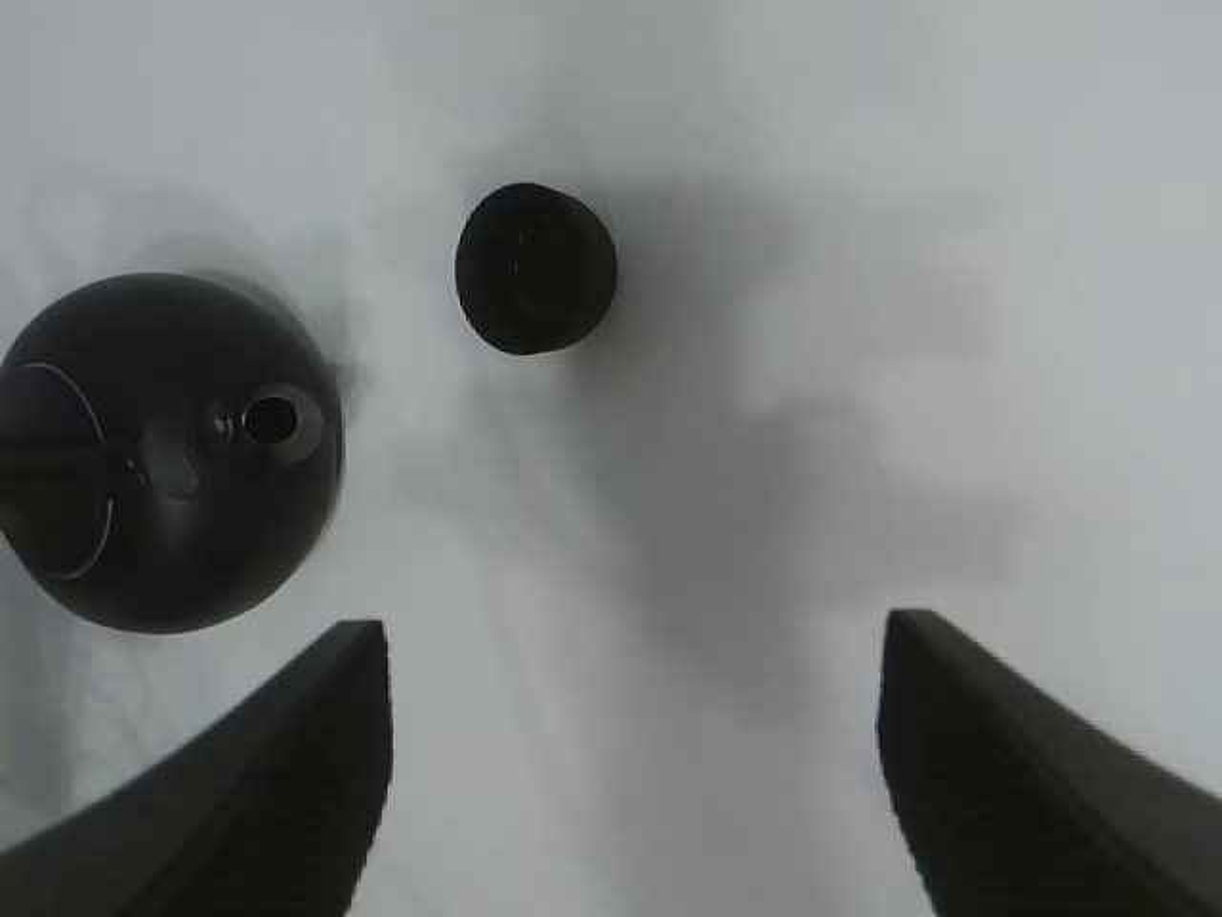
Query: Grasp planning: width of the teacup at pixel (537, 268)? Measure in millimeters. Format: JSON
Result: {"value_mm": 49}
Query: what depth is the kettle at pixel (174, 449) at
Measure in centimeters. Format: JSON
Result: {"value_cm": 29.3}
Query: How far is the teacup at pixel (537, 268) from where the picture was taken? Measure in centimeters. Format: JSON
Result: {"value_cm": 29.5}
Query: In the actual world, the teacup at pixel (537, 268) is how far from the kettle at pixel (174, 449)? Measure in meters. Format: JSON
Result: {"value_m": 0.124}
